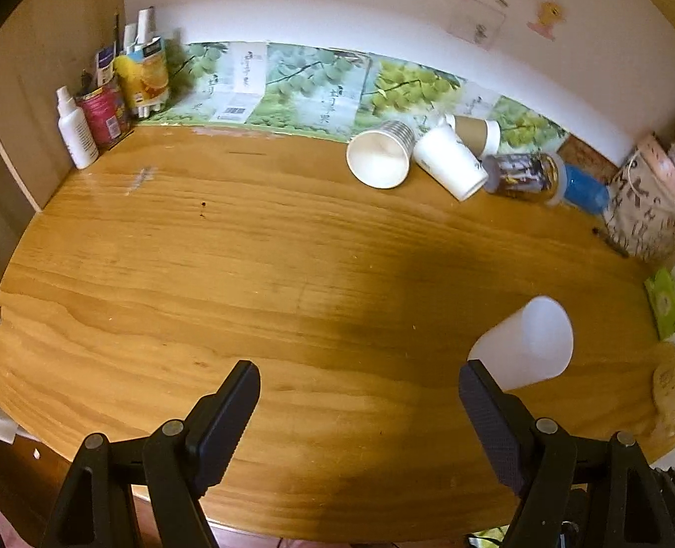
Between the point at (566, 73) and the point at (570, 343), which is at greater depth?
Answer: point at (566, 73)
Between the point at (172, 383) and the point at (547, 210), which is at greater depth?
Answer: point at (547, 210)
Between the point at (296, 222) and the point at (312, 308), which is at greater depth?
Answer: point at (296, 222)
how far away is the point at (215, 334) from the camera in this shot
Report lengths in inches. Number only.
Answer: 9.4
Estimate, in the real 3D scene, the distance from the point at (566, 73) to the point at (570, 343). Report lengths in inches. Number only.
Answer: 16.5
